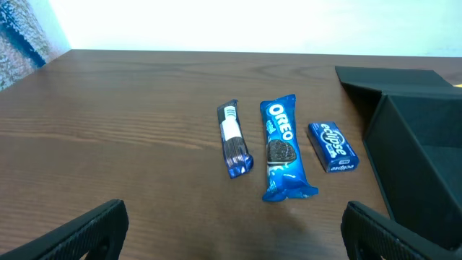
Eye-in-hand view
### Compared with the jaws, is the small blue Eclipse box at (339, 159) on the left or the right?
A. right B. left
A

### Distance of the small blue Eclipse box from the lens?
A. 15.2 cm B. 53.4 cm C. 28.5 cm
C

